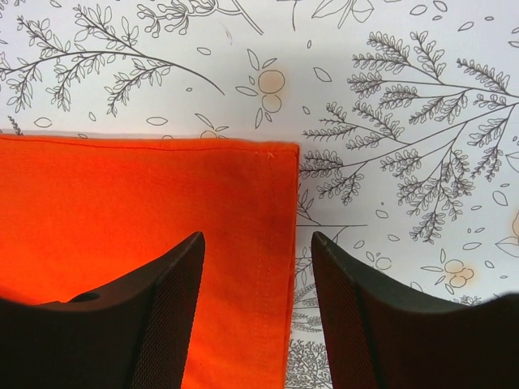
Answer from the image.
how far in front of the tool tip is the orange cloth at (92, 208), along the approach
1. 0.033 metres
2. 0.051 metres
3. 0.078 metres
1. 0.033 metres

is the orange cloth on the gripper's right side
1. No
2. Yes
1. No

